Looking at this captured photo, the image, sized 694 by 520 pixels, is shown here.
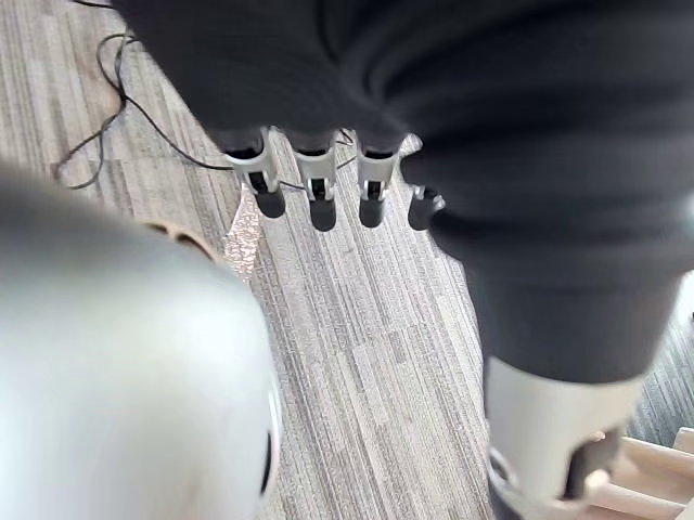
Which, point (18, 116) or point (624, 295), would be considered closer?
point (624, 295)

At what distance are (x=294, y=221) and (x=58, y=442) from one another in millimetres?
630

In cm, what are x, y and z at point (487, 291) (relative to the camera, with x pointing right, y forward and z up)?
(2.5, 6.1, -0.4)

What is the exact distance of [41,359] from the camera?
7.1 centimetres

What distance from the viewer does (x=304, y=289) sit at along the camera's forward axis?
65.3 centimetres

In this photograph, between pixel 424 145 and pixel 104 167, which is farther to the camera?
pixel 104 167

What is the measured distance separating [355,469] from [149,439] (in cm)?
62.8

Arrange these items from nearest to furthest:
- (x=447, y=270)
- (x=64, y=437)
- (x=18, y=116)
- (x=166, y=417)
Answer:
(x=64, y=437) < (x=166, y=417) < (x=18, y=116) < (x=447, y=270)

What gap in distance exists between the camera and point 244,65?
69 millimetres

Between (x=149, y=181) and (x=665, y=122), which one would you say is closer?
(x=665, y=122)

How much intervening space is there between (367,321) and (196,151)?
1.550ft

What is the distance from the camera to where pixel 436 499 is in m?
0.68

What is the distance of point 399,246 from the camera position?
0.79 meters

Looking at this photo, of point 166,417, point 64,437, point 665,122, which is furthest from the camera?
point 166,417

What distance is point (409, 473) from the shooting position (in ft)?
2.17

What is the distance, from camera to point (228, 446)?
4.50 inches

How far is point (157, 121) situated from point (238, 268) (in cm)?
30.3

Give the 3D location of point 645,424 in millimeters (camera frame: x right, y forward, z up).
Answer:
(735, 825, -389)

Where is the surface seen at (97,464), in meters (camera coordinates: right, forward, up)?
(-0.057, 0.071, -0.042)

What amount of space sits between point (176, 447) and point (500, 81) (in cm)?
11.1

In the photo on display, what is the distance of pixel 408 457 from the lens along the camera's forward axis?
0.67 meters

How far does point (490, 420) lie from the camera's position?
0.07 metres

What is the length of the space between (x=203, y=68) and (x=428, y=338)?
754 millimetres
